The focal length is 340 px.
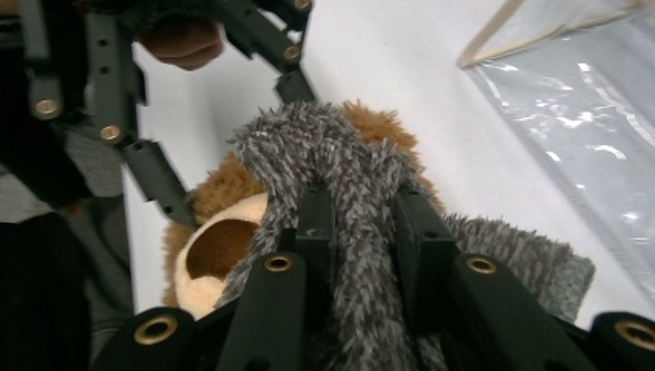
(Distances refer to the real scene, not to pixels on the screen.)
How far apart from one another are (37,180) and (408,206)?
529 millimetres

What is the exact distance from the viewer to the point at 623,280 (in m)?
0.206

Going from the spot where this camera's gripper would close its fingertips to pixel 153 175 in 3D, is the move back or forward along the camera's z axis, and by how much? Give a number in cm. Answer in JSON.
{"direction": "forward", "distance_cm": 2.1}

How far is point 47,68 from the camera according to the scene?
0.119 meters

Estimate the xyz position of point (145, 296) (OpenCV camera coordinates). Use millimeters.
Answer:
(-117, 71, 215)

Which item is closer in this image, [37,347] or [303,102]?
[303,102]

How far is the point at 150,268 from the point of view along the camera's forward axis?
224mm

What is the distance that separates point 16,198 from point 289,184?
4.459 feet

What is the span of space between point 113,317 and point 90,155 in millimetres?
1061

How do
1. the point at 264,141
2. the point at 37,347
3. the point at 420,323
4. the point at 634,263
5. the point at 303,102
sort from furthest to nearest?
the point at 37,347 > the point at 634,263 > the point at 303,102 > the point at 264,141 > the point at 420,323

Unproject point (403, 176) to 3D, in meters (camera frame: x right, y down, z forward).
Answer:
(0.022, -0.002, 0.098)

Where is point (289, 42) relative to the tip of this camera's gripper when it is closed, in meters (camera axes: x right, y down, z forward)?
(-0.025, -0.069, 0.034)

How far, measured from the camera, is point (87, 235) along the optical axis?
0.349 meters

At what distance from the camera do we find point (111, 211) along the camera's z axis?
397 mm

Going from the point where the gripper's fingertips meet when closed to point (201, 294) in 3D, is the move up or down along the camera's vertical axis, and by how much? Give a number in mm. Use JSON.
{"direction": "down", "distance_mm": 33}

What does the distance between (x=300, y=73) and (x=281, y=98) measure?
0.045 feet

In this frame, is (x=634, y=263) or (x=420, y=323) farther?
(x=634, y=263)

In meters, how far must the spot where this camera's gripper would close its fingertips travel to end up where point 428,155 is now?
0.166

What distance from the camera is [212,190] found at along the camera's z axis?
0.145m

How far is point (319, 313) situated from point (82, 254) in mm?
357

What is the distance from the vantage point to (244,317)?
2.11 inches

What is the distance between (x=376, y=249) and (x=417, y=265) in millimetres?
12

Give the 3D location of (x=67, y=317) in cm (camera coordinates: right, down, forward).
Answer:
(-21.9, 11.1, 28.0)

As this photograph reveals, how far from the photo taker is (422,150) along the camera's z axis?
0.262m

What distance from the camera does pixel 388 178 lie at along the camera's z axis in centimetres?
9.6

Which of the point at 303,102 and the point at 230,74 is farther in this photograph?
the point at 230,74

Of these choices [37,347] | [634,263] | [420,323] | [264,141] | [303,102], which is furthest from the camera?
[37,347]
